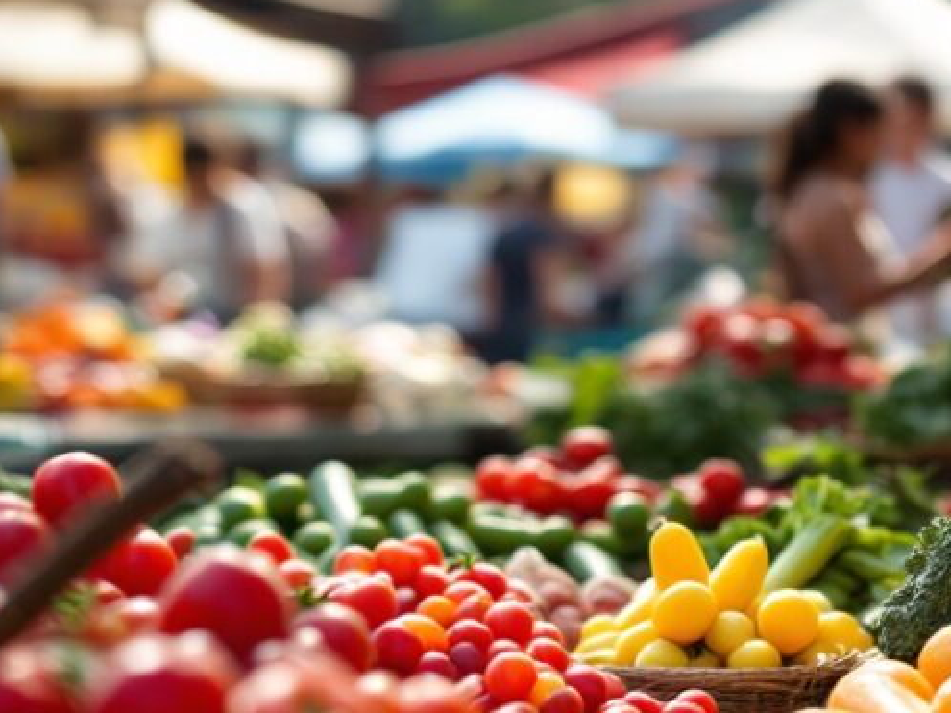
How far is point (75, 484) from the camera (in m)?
3.539
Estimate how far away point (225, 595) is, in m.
2.842
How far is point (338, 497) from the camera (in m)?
5.824
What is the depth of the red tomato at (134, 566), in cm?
358.0
